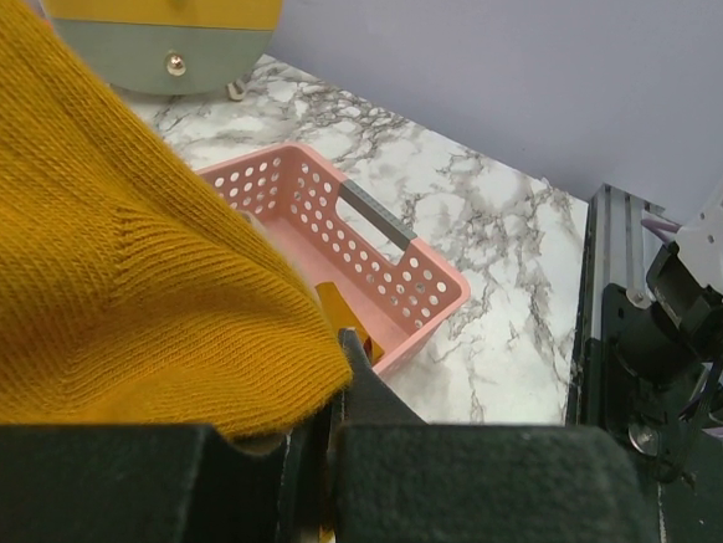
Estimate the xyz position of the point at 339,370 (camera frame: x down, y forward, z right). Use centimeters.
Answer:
(1.9, 9.3, -0.4)

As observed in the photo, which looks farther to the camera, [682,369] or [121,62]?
[121,62]

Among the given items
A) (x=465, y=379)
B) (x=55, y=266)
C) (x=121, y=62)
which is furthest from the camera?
(x=121, y=62)

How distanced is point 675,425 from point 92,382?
48.5 cm

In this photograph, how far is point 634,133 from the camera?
636mm

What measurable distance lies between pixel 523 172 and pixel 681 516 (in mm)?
481

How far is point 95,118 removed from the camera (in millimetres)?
79

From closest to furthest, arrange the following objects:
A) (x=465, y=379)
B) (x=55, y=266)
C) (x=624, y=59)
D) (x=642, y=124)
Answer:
(x=55, y=266) < (x=465, y=379) < (x=624, y=59) < (x=642, y=124)

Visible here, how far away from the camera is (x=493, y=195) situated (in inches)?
24.10

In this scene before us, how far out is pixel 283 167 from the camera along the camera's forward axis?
0.43 meters

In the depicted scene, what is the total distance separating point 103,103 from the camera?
8.0 cm

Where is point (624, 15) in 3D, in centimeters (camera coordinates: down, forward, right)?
(-29.2, 55.8, 30.0)

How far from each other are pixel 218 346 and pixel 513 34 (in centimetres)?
64.4

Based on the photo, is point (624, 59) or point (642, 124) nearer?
point (624, 59)

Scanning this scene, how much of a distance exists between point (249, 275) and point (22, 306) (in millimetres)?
36

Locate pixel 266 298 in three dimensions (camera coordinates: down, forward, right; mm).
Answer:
(5, 94, -18)

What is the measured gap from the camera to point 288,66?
700 millimetres

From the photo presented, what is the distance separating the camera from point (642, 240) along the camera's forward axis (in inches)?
24.92

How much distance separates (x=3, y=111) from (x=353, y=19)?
677 millimetres

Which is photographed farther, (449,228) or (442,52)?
(442,52)

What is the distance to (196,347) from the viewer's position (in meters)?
0.09

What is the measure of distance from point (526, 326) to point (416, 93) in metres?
0.39

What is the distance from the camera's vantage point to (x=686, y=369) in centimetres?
42.3
